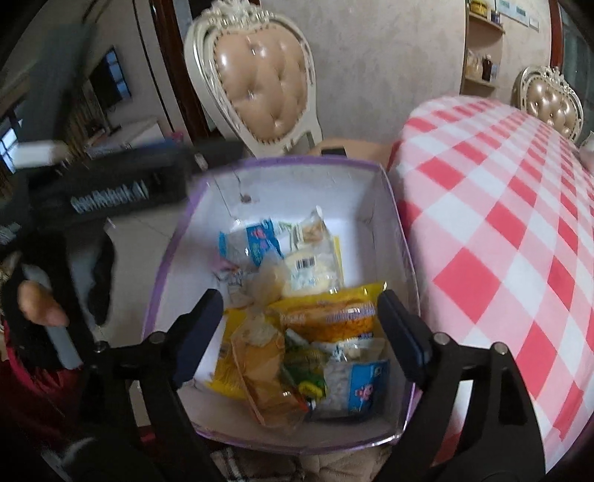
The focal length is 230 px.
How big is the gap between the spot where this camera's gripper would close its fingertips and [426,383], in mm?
86

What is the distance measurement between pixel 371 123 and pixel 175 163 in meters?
1.178

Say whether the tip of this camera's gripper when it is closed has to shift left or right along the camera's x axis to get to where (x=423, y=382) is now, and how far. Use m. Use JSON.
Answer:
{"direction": "right", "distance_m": 0.042}

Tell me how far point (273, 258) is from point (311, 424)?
0.663 feet

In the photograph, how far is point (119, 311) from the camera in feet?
3.531

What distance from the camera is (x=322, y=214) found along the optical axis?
1.194ft

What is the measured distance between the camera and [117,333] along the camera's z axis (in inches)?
38.19

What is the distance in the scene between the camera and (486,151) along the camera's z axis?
26.8cm

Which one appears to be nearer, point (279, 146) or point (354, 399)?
point (354, 399)

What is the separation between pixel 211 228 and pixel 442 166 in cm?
33.0

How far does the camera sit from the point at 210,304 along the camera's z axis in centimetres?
10.0

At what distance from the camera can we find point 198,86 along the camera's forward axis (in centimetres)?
36.4

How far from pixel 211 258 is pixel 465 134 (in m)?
0.479

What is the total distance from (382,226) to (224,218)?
237 millimetres

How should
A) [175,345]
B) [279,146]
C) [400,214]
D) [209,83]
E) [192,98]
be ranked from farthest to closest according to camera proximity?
[192,98] > [279,146] > [209,83] > [400,214] > [175,345]

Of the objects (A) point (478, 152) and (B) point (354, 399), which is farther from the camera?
(A) point (478, 152)

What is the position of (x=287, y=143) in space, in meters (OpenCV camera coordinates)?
(-0.042, -0.293, 0.720)

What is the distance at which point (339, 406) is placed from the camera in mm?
171

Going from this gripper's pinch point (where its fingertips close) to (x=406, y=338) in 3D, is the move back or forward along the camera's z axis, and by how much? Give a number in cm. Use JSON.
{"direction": "back", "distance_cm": 5.2}

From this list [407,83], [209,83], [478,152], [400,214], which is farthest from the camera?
[407,83]

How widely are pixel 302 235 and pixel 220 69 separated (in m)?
0.414

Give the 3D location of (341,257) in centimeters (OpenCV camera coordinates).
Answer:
(6.0, 3.7, 32.6)

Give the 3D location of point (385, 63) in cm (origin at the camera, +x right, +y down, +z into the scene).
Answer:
(38.7, -76.3, 77.0)

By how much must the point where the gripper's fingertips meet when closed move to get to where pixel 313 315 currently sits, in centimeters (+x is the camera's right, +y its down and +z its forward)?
(1.4, 5.3, 10.5)

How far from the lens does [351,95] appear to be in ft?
3.190

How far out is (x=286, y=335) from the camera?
222mm
